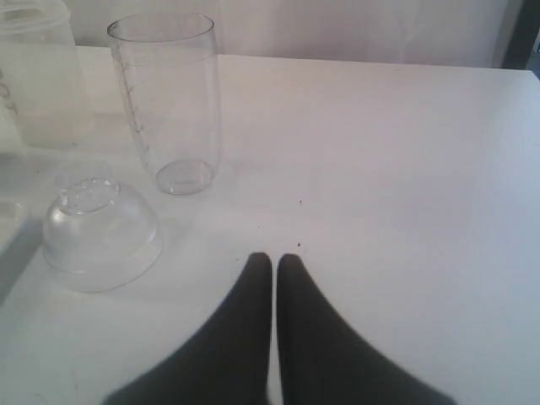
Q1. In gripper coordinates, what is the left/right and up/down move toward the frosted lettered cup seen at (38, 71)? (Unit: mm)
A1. Left 237 millimeters, up 33 millimeters.

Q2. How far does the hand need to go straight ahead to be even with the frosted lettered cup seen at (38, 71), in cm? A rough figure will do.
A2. Roughly 35 centimeters.

